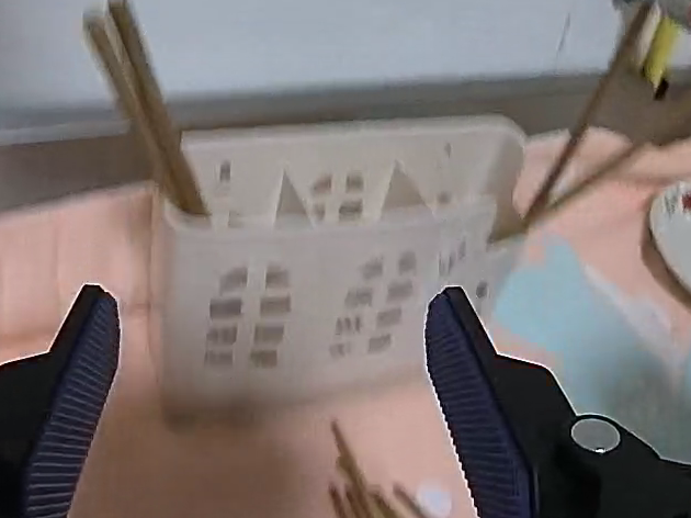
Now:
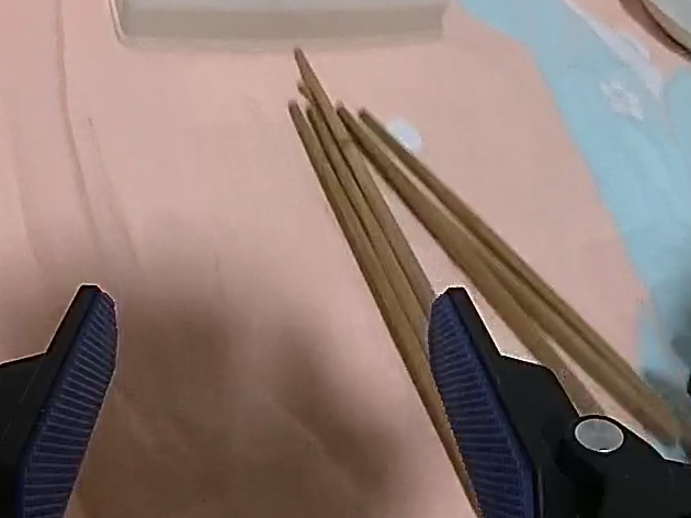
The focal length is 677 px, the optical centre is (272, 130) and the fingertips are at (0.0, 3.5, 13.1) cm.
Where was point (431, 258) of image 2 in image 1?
out of view
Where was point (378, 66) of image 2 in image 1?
[410, 419]
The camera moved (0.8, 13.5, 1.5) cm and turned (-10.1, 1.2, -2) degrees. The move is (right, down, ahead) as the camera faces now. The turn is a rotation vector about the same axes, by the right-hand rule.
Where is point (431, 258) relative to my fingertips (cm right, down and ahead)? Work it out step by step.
Same point in image 1: out of view, so can't triangulate
Depth by eye ≈ 26.5 cm
Right of the camera ≈ 6.4 cm
Down from the camera ≈ 5.2 cm
Offset = (right, down, depth) - fingertips = (6.4, 5.2, 26.5) - (0.0, 3.5, 13.1) = (6.4, 1.7, 13.4) cm
Between the fingers? no
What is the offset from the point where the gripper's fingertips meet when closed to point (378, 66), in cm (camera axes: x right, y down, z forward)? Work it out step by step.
Same point in image 1: (410, 419)
Lens distortion: too large to triangulate
Depth by eye ≈ 35.9 cm
Right of the camera = (x - centre x) × depth / focal length = (378 - 272) × 35.9 / 677 = 5.6 cm
Down from the camera = (y - centre y) × depth / focal length = (66 - 130) × 35.9 / 677 = -3.4 cm
Offset = (right, down, depth) - fingertips = (5.6, -3.4, 35.9) - (0.0, 3.5, 13.1) = (5.6, -6.9, 22.8) cm
Between the fingers? no
